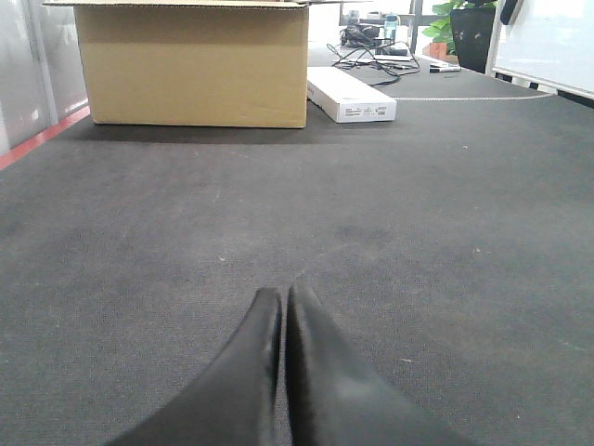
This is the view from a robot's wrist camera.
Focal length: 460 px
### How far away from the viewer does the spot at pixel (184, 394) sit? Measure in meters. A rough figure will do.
0.07 m.

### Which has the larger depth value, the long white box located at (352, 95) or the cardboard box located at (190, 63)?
The long white box.

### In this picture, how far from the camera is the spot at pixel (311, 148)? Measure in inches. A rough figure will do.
33 in.

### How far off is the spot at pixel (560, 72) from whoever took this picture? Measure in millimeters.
1373 mm.

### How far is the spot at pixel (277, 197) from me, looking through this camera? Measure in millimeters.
634 mm.

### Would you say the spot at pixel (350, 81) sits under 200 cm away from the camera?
Yes.

